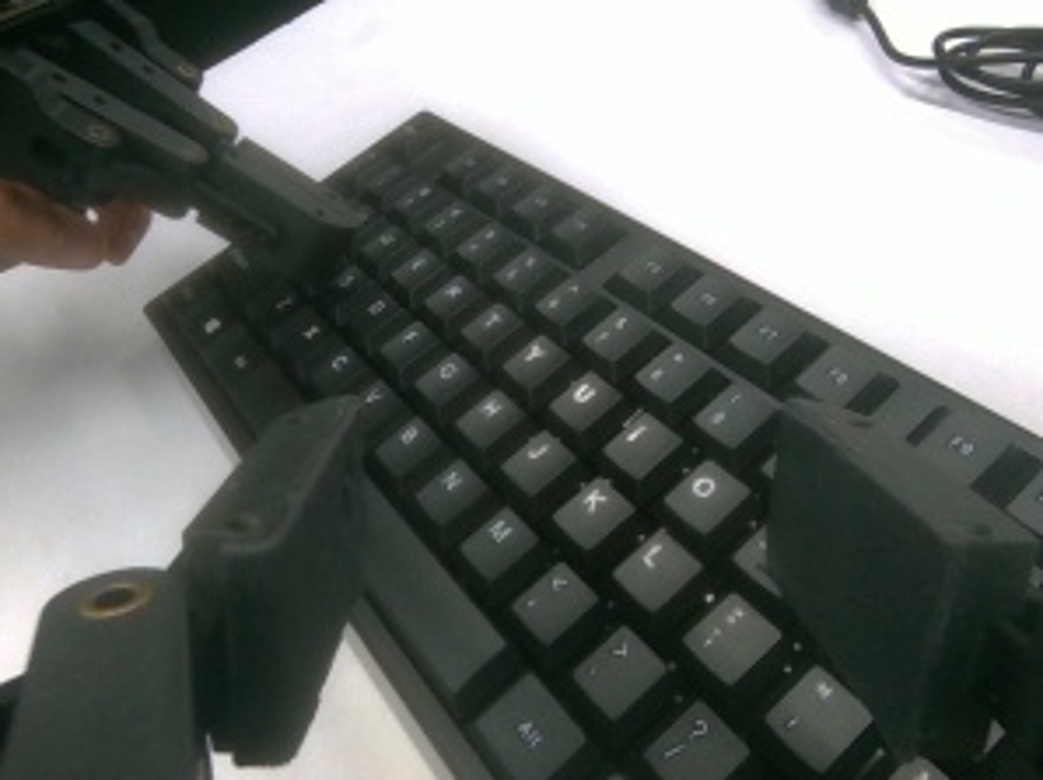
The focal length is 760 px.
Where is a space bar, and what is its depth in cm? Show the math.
Position in the image: (446, 634)
Edges: (389, 625), (450, 577)
Span in pixels = sqrt((450 - 389)**2 + (625 - 577)**2) = 78 px
Physical span ~ 1.6 cm
Distance = focal length * physical span / span in pixels = 760 * 1.6 / 78 = 15.6 cm
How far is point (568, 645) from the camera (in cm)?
14.8
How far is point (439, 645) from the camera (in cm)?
15.6
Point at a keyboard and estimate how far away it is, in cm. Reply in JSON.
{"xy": [568, 369], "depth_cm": 19.0}
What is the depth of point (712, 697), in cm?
13.8
